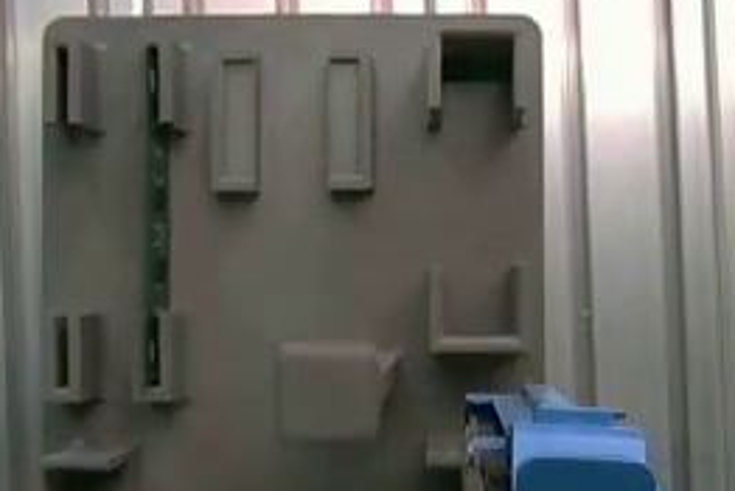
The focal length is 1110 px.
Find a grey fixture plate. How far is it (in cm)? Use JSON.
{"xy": [298, 203], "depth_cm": 45.5}
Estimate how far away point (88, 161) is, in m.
0.45
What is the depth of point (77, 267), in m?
0.45
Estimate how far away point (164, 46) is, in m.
0.43
